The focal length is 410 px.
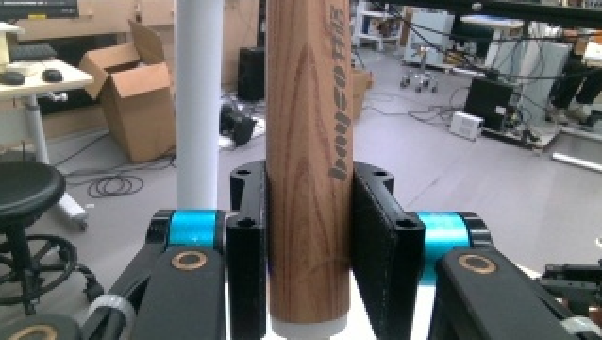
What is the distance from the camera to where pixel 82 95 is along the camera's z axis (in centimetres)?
245.9

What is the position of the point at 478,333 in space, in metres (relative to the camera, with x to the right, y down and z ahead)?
(0.024, 0.023, 0.058)

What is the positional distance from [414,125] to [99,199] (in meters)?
2.366

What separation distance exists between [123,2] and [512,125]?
2.785 meters

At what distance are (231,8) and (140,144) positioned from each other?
4.850 feet

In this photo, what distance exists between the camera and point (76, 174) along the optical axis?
2046mm

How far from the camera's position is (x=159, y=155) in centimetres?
232.3

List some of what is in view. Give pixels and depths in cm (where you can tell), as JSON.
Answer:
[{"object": "wooden handle", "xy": [306, 140], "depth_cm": 9.5}, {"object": "white pole", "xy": [202, 74]}]

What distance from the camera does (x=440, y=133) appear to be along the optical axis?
10.470 feet

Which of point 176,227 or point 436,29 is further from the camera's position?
point 436,29

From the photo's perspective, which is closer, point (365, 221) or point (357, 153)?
point (365, 221)

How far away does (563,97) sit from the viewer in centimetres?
363.1

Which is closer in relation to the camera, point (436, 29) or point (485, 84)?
point (485, 84)

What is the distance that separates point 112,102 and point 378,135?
1.794m

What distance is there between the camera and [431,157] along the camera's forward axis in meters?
2.717

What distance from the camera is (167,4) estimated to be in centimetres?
263.9

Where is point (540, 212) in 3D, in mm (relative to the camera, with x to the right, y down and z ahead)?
(1240, 222, 2222)

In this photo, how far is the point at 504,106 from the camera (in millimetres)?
3006
